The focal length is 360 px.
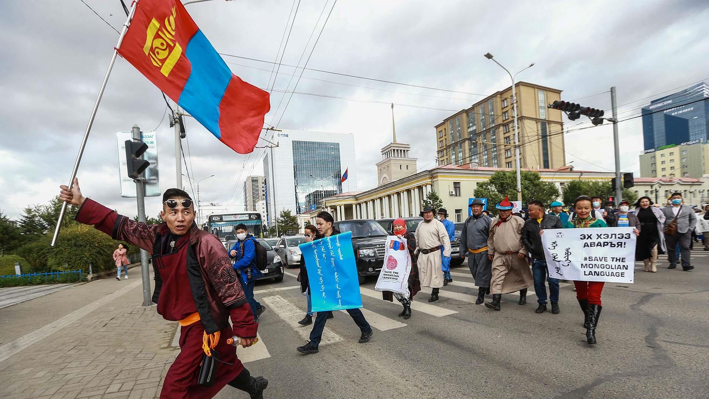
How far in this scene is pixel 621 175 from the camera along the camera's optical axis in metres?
14.2

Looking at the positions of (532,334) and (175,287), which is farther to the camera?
(532,334)

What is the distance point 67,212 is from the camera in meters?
23.1

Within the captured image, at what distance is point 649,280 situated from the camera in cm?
788

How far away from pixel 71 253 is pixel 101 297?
7.98 m

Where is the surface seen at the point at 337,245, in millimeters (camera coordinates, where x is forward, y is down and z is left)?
(4875, 617, 227)

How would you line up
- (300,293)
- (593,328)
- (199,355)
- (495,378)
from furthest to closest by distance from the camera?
(300,293) → (593,328) → (495,378) → (199,355)

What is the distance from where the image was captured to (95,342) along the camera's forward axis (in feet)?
18.4

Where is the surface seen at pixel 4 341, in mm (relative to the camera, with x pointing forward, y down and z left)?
(5996, 2369, 5822)

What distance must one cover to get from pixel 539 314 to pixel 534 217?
1571 mm

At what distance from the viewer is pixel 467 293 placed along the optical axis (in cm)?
767

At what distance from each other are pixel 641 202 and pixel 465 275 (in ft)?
15.7

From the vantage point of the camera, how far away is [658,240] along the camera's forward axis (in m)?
8.82

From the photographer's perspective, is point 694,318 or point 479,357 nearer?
point 479,357

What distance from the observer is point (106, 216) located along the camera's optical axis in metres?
2.67

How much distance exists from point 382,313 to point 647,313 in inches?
159

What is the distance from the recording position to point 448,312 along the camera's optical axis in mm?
6199

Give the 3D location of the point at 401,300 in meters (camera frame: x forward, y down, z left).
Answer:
(6.14, 1.71, -0.80)

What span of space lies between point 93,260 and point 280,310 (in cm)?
1489

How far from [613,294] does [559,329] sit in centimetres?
278

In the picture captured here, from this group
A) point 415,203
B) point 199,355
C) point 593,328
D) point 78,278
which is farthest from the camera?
point 415,203

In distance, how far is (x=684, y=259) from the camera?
8820 millimetres

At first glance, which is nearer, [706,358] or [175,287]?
[175,287]
